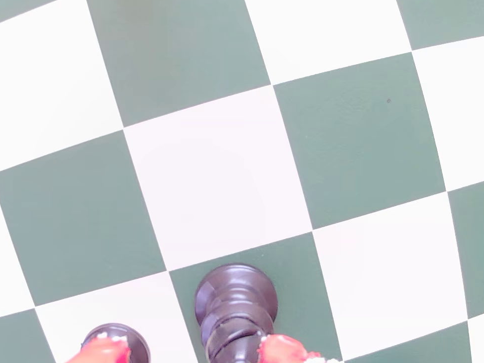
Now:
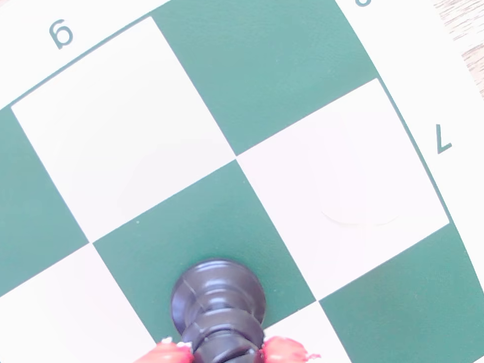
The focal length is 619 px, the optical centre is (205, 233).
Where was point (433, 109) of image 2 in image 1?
out of view
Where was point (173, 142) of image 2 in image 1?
out of view
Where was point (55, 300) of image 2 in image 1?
out of view
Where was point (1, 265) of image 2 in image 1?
out of view
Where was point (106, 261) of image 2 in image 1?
out of view
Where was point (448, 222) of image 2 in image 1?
out of view
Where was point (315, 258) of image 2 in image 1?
out of view
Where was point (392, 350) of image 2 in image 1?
out of view
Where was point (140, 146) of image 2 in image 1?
out of view
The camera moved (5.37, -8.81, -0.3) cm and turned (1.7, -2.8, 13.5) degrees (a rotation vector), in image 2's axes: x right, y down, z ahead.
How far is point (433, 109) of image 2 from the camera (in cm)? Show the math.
Same point in image 1: out of view, so can't triangulate
Estimated depth ≈ 13.0 cm
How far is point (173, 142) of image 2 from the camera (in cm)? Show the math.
Same point in image 1: out of view, so can't triangulate
Estimated depth ≈ 13.3 cm
